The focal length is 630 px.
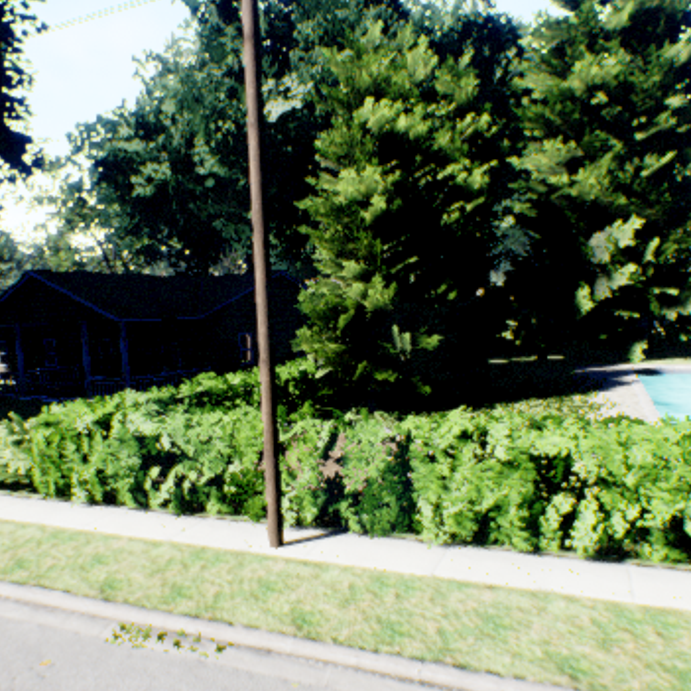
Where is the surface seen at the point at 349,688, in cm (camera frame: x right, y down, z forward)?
(2, 313, 555)

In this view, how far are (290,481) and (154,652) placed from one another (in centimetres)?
366

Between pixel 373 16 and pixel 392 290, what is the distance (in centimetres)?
2097

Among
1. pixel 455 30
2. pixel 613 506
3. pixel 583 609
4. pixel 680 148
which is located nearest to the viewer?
pixel 583 609

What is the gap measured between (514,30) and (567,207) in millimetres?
31104

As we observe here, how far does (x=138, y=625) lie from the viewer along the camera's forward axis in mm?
6769

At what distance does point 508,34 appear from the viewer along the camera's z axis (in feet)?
202

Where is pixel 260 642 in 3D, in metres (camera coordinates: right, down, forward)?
(-0.88, 3.06, 6.22)

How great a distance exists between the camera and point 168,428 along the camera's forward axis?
10.5m

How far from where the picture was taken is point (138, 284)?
30.1 metres

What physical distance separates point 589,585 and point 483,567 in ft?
4.08

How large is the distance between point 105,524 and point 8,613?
288 centimetres

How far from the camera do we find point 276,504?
28.7 feet

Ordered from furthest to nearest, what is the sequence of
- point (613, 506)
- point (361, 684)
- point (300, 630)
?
point (613, 506) → point (300, 630) → point (361, 684)

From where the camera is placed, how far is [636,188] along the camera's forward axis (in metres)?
36.8

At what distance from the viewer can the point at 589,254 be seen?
37.1 metres

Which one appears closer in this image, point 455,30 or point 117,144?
point 117,144

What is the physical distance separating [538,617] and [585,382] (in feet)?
74.0

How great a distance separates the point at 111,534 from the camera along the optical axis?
9458 mm

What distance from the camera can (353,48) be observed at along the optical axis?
2102 cm

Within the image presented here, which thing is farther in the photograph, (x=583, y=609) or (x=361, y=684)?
(x=583, y=609)

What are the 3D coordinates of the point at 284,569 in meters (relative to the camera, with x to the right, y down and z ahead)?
(-0.82, 2.94, 7.97)

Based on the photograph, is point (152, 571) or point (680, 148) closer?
point (152, 571)
